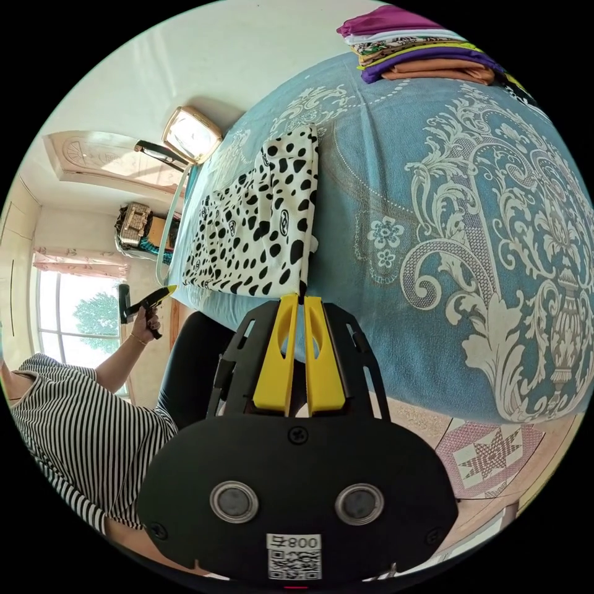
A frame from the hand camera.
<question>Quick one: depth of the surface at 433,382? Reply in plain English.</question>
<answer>From the viewpoint of this photo, the surface at 433,382 is 11.3 centimetres away.</answer>
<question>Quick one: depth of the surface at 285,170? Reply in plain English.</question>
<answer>From the viewpoint of this photo, the surface at 285,170 is 24.7 centimetres away.</answer>
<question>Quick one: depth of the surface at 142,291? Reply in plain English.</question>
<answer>From the viewpoint of this photo, the surface at 142,291 is 226.9 centimetres away.</answer>
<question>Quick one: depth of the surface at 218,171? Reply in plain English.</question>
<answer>From the viewpoint of this photo, the surface at 218,171 is 57.0 centimetres away.</answer>
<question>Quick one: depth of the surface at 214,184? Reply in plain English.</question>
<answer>From the viewpoint of this photo, the surface at 214,184 is 57.0 centimetres away.</answer>
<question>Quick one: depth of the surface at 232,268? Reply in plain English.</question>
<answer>From the viewpoint of this photo, the surface at 232,268 is 34.8 centimetres away.</answer>
